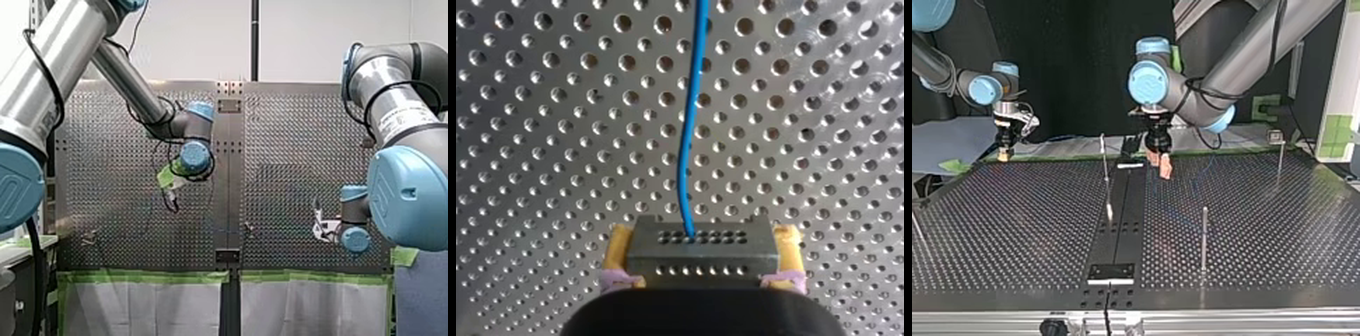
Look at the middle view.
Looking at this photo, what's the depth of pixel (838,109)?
About 9.0 inches.
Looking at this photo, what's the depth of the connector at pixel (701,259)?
About 4.3 inches.
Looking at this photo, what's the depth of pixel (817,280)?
About 12.1 inches.
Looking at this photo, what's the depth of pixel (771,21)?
About 8.1 inches.
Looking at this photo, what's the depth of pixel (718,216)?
About 11.0 inches.
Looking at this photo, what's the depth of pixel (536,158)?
About 10.4 inches.
